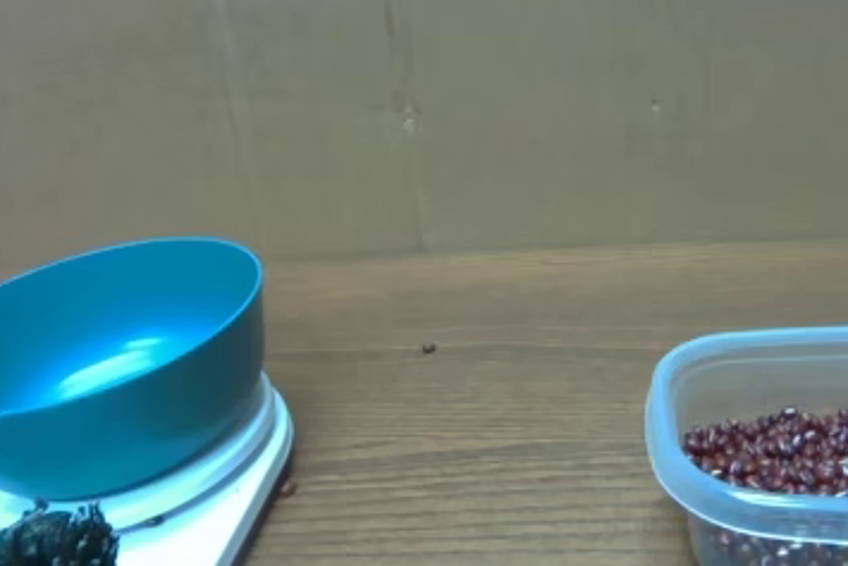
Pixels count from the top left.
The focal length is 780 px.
Rotating the image by a half turn, which half holds the blue bowl located at column 46, row 361, left or right?
=> right
If this photo were rotated 180 degrees, which side would the white scale located at column 182, row 521 be on, left or right?
=> right
